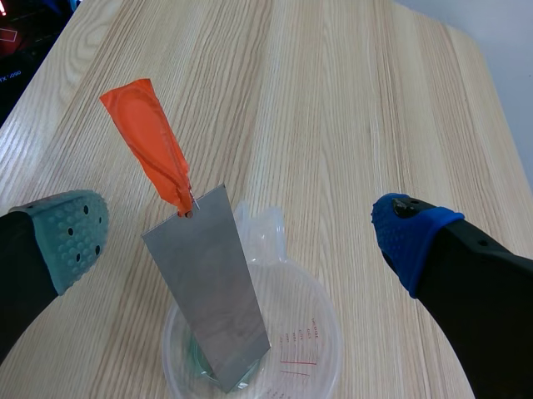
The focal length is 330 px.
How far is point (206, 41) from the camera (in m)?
0.371
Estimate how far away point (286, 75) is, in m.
0.388
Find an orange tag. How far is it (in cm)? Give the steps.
Pixel: (132, 104)
Edge pixels: (123, 86), (192, 204)
Apparent size = √((192 - 123)² + (204 - 86)²) = 137 px
Physical size ≈ 5.3 cm
Depth = focal length · physical size / apparent size = 330 · 5.3 / 137 = 12.8 cm
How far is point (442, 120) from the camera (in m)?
0.447
